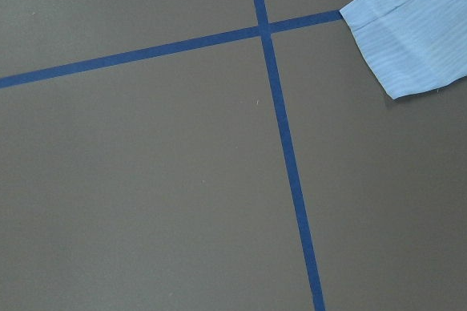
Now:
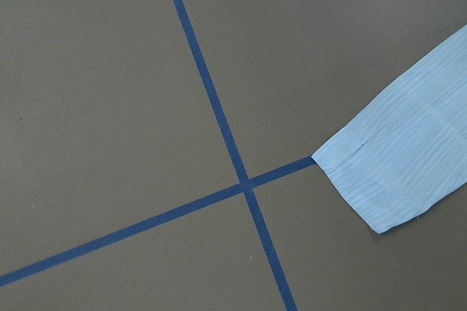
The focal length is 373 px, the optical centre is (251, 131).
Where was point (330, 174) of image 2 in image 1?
[355, 31]
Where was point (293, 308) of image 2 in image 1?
[291, 157]
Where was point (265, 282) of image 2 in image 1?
[267, 128]
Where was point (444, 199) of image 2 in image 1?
out of view
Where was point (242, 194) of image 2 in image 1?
[258, 37]
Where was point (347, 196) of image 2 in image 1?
[368, 57]
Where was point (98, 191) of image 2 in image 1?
[106, 9]
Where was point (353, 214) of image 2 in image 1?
[371, 77]
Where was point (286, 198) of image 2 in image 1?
[304, 49]
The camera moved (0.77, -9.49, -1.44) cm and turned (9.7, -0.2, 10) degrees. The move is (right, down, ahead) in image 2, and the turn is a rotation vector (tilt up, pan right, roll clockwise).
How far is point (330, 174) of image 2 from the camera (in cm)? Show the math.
Same point in image 1: (355, 31)
Lens distortion: small
With the camera's turn undone = (355, 31) rotated by (-9.7, 0.2, -10) degrees = (340, 80)
Shift in y = 80 - 174 = -94 px
Pixels from centre = 80 - 131 = -51 px
Depth = (focal length * move down - pixels from centre * move ahead) / shift = (373 * (-9.49) - (-51) * (-1.44)) / (-94) = (-3539.77 - 73.44) / (-94) = -3613.21 / (-94) = 38.4 cm
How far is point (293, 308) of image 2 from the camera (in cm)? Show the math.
Same point in image 1: (291, 157)
Lens distortion: small
With the camera's turn undone = (291, 157) rotated by (-9.7, 0.2, -10) degrees = (303, 214)
Shift in y = 214 - 308 = -94 px
Pixels from centre = 214 - 131 = 83 px
Depth = (focal length * move down - pixels from centre * move ahead) / shift = (373 * (-9.49) - 83 * (-1.44)) / (-94) = (-3539.77 - (-119.52)) / (-94) = -3420.25 / (-94) = 36.4 cm
